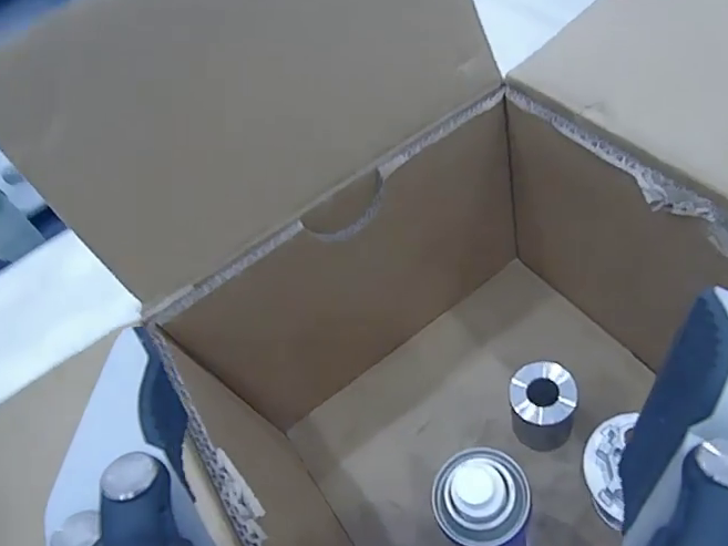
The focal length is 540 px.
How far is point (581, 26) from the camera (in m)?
0.304
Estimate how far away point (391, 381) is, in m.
0.378
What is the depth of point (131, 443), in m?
0.087
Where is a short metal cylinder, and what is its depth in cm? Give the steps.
Pixel: (541, 389)
Opposite edges: (543, 361), (543, 451)
Size in the image = 451 - 361 = 90 px
Actual size ≈ 5.4 cm
Depth = focal length × actual size / size in the image = 540 × 5.4 / 90 = 32.4 cm
